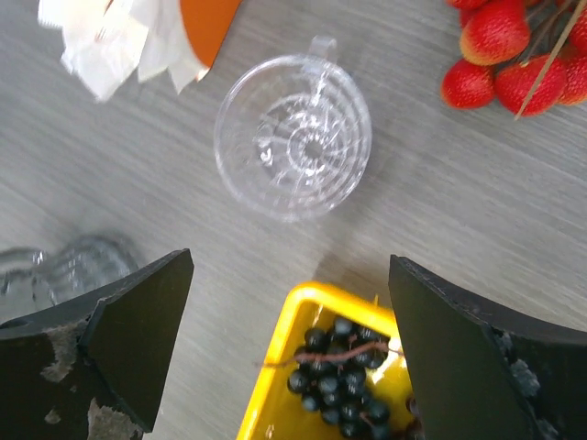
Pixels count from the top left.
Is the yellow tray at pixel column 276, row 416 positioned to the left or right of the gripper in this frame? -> left
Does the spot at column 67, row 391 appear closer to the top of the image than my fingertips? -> no
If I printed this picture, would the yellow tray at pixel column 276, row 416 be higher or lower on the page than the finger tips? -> lower
